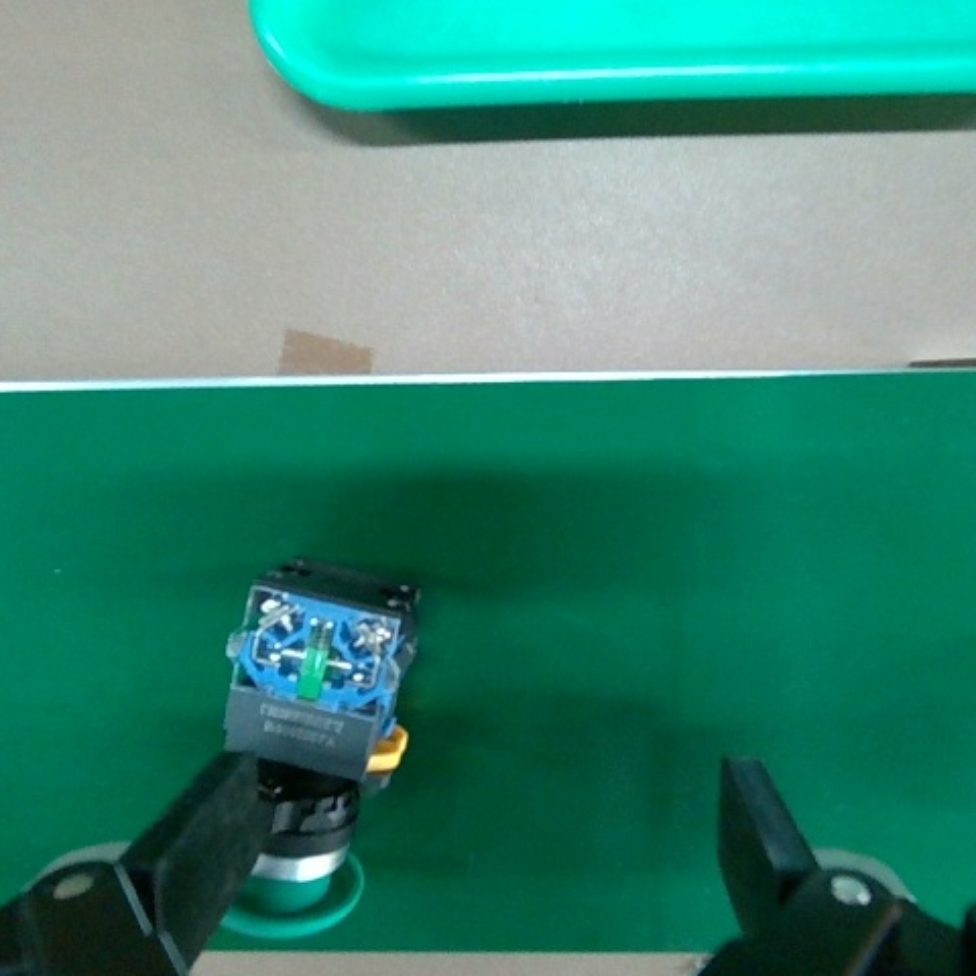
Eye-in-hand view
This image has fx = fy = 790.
1. how much sideways and how much vertical for the gripper to target the green tray at (369, 55)
Answer in inches. Round it. Just the number. Count right and down as positive.
(-2, -7)
2. How far forward must the end effector still travel before its fingertips draw level with the green tray at (369, 55) in inches? Round it. Just the number.
3
